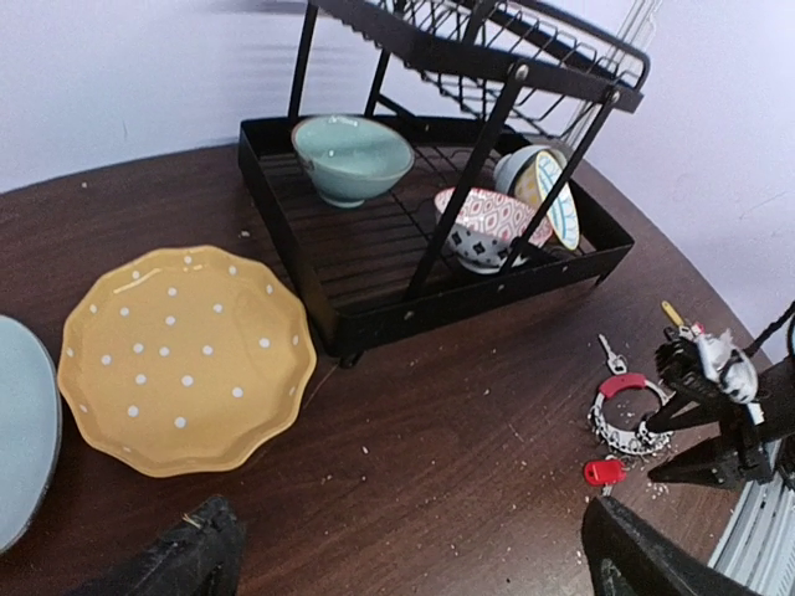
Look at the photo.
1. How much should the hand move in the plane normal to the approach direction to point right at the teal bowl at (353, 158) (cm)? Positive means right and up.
(-6.4, 5.7)
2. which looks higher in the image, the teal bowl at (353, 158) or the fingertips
the teal bowl at (353, 158)
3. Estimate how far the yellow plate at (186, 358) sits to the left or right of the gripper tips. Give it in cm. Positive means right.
-16.7
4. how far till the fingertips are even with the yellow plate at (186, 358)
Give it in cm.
17.0
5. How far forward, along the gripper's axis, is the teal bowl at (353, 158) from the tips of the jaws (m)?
0.371
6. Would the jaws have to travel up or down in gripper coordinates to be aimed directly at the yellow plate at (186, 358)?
down
